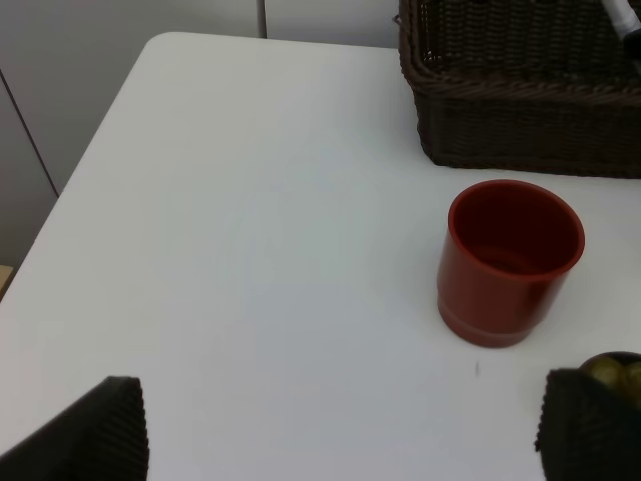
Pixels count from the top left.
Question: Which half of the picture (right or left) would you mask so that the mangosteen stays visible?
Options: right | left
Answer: left

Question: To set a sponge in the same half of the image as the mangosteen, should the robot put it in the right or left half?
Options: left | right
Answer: right

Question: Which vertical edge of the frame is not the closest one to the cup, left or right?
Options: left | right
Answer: left

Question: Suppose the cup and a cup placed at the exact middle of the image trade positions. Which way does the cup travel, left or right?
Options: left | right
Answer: right

